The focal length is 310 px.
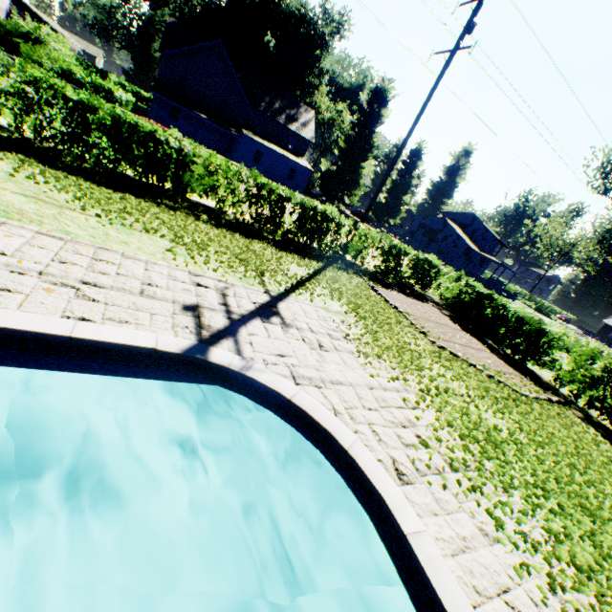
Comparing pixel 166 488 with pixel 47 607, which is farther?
pixel 166 488

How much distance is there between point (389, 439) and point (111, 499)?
4.43 metres

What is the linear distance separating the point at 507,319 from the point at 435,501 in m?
11.3

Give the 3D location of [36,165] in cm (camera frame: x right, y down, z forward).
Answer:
(-612, -319, 696)

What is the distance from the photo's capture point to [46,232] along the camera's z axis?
4.82m

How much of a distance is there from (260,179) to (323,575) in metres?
10.2

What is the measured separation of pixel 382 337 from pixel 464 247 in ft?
162

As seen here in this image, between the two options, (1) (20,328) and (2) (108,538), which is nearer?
(1) (20,328)

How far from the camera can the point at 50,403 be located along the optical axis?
3.60 meters

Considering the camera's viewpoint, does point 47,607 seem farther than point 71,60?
No

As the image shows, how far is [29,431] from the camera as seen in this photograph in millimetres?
3701

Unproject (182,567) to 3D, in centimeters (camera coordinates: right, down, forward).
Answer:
(-180, 380, 445)

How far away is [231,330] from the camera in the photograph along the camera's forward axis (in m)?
4.81

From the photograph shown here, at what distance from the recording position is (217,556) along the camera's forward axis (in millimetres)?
4762

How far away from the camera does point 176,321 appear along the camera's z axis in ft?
14.3

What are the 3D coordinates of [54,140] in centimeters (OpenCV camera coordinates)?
(-655, -431, 796)

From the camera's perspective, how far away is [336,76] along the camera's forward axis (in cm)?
6931

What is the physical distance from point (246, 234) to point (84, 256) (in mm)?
5859

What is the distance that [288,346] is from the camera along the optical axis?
516cm

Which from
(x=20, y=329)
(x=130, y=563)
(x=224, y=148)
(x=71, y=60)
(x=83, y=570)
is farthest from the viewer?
(x=224, y=148)

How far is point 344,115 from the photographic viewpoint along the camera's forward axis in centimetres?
5391

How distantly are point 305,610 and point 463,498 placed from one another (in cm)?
250

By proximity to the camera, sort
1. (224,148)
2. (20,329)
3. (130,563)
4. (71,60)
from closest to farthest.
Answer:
(20,329), (130,563), (71,60), (224,148)
